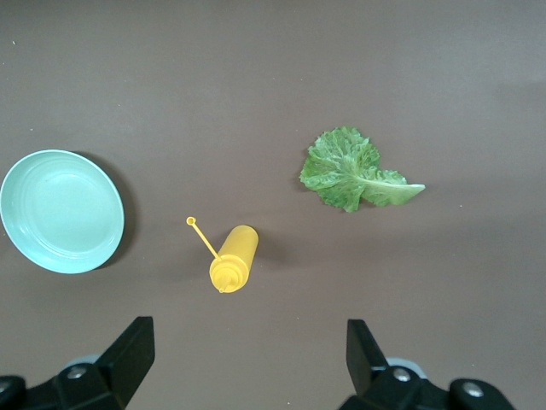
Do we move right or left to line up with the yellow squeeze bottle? left
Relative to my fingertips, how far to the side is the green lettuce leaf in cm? right by 11.4
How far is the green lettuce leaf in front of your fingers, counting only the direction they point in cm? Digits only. 33.5
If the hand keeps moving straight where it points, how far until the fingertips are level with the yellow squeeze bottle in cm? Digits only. 21.9
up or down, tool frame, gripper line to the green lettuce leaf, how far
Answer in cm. up by 7.3
